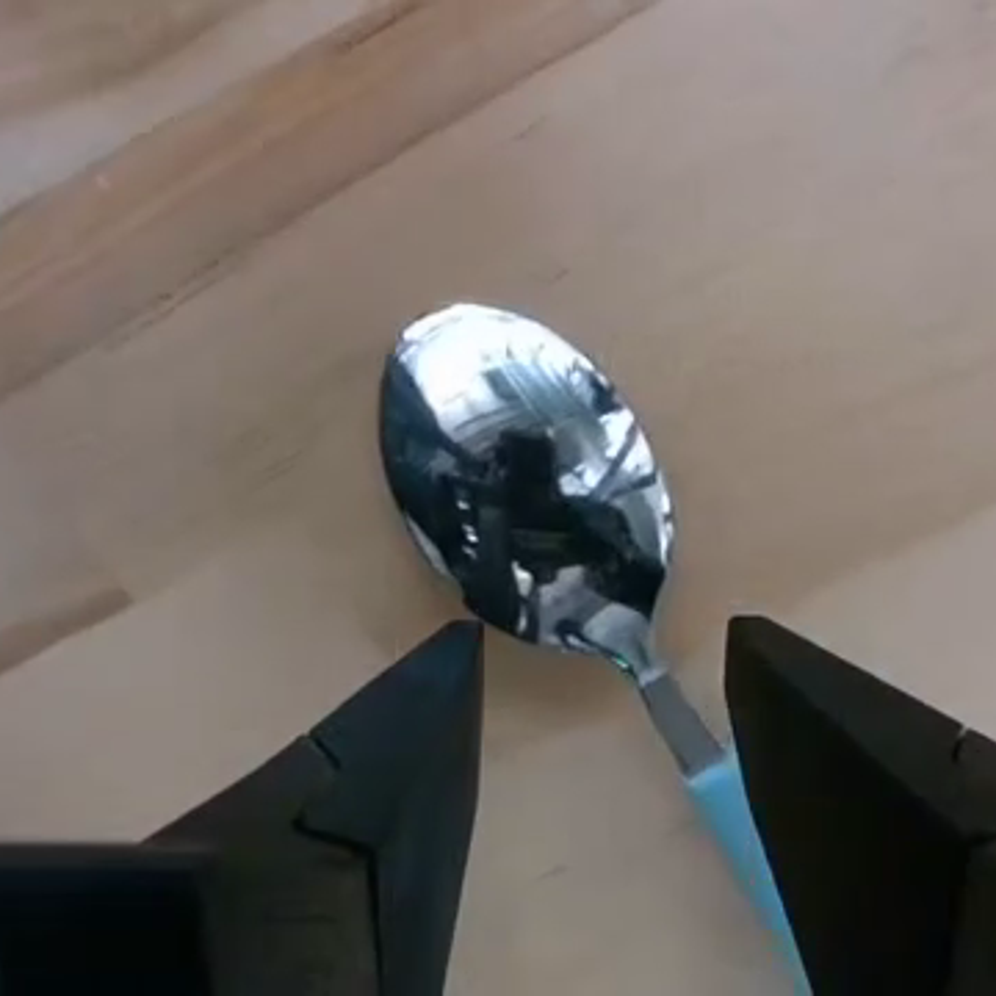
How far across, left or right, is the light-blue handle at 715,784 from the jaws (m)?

Close to 0.014 m right.

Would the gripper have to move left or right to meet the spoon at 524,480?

Going by the photo, left.

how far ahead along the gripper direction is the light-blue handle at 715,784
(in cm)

Something like 0.5 cm.

